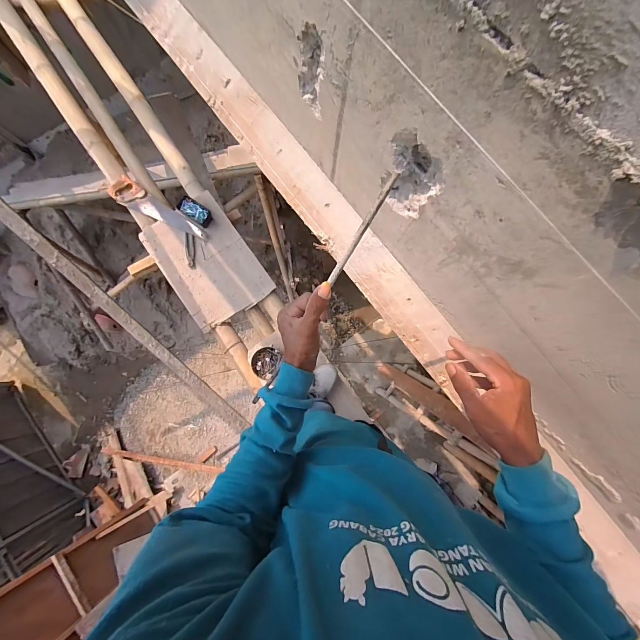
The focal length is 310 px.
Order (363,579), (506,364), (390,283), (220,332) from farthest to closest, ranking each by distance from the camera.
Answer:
1. (220,332)
2. (390,283)
3. (506,364)
4. (363,579)

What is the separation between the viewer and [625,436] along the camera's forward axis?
40.8 cm

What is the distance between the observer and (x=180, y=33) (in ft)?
2.34

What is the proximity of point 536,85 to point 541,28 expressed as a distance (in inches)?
1.43

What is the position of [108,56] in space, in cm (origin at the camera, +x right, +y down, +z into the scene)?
(-93.8, -116.5, 137.5)

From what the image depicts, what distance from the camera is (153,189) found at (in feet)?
4.47

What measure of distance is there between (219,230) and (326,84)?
100.2 cm

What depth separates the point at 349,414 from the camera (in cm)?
130.7

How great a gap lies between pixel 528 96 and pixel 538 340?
303 mm

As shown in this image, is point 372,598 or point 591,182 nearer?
point 372,598

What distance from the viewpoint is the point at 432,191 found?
42.7 centimetres

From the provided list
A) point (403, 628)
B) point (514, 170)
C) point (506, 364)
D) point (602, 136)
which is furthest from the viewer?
point (506, 364)

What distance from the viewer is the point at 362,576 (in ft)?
0.69

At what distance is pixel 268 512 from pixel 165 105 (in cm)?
221.7

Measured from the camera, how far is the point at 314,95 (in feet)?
1.68

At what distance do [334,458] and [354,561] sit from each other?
0.689ft

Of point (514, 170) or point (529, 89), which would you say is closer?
point (529, 89)

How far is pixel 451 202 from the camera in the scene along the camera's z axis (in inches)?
15.90

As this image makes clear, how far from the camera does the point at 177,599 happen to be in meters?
0.19

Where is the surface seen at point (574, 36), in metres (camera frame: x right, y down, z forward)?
(0.177, -0.197, 0.216)

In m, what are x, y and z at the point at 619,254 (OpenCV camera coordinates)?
(0.267, -0.058, 0.276)

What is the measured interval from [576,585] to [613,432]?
0.22 m

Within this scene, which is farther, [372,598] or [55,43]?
[55,43]
